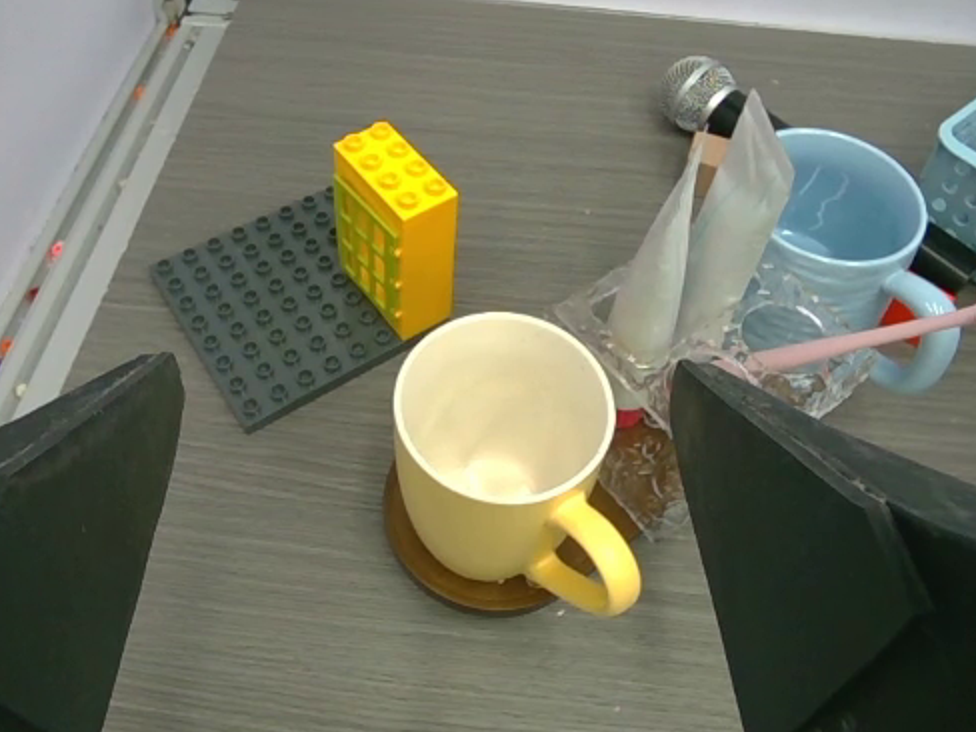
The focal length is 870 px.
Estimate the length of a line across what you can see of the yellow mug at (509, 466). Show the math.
True span ~ 10.9 cm
Edge pixels: (486, 312), (526, 579)
Span in the image = sqrt((526 - 486)**2 + (579 - 312)**2) = 270 px
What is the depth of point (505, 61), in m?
0.653
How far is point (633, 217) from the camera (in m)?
0.552
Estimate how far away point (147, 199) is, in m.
0.551
